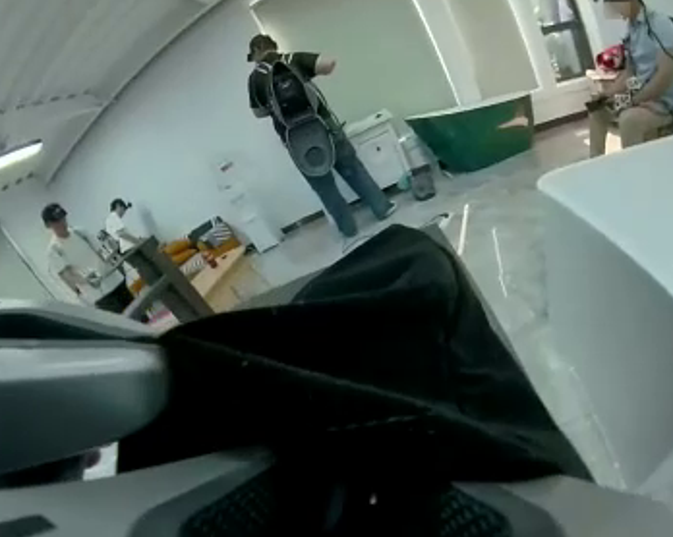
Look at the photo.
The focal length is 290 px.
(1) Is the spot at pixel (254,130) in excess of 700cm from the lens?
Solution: no
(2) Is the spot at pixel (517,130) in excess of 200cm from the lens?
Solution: yes
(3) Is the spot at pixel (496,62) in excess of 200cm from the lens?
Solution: yes
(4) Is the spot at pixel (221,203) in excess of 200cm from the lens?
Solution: yes
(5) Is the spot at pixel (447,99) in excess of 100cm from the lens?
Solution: yes
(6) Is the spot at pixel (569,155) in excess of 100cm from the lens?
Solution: yes
